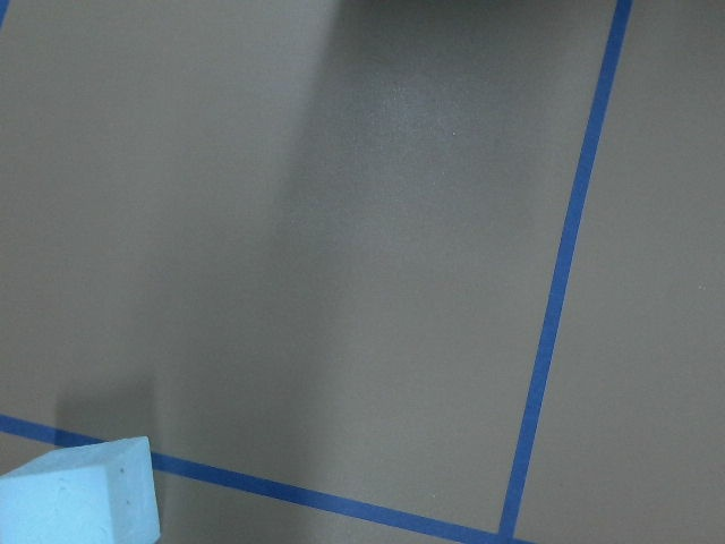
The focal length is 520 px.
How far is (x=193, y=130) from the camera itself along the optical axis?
337 millimetres

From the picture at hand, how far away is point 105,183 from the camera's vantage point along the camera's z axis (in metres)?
0.333

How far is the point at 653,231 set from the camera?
340mm

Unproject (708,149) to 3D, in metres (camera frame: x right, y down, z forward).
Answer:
(0.229, -0.080, 0.345)

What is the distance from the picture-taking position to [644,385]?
13.11 inches

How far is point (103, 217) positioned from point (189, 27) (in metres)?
0.136

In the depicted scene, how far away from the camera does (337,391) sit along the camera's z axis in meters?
0.327

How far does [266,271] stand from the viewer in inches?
13.06

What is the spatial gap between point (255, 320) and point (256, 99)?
0.143 meters

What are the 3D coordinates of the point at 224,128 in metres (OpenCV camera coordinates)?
(-0.089, -0.091, 0.338)

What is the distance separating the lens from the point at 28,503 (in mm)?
250

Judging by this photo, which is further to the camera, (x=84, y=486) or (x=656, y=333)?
(x=656, y=333)

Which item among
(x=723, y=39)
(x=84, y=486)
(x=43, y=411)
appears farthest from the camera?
(x=723, y=39)

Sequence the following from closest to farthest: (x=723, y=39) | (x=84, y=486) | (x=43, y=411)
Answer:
(x=84, y=486) → (x=43, y=411) → (x=723, y=39)

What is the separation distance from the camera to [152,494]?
0.303 meters

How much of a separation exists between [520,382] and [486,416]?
0.030 meters

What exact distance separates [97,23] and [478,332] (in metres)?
0.319

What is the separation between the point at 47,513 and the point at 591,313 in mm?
324

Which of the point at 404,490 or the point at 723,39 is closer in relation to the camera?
the point at 404,490

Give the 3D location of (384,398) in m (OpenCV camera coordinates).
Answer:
(0.014, 0.080, 0.328)

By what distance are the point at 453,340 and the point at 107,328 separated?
8.57 inches

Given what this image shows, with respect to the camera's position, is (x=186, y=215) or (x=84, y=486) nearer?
(x=84, y=486)

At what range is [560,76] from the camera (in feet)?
1.136
